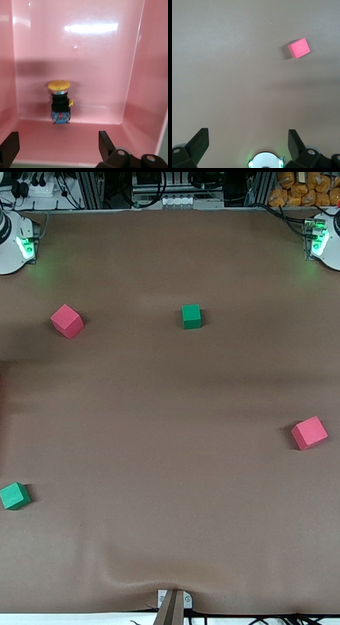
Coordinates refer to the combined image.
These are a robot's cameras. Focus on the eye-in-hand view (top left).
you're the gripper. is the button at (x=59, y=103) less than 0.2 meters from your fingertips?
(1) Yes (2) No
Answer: 1
